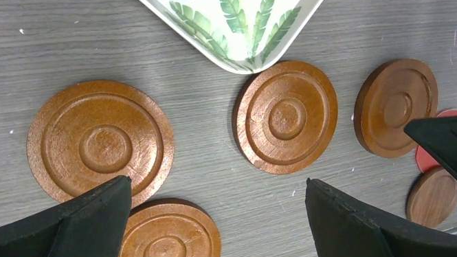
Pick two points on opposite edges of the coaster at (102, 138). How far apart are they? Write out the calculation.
Physical span ~ 10.7 cm
Edge pixels: (28, 137), (173, 147)
Span in pixels = sqrt((173 - 28)**2 + (147 - 137)**2) = 145 px
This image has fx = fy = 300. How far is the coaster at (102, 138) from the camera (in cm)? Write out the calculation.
Depth = focal length * physical span / span in pixels = 300 * 10.7 / 145 = 22.1 cm
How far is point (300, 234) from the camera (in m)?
0.34
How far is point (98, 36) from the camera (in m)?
0.22
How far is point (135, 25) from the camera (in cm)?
22.8
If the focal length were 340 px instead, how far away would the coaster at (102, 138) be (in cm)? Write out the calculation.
Depth = focal length * physical span / span in pixels = 340 * 10.7 / 145 = 25.1 cm
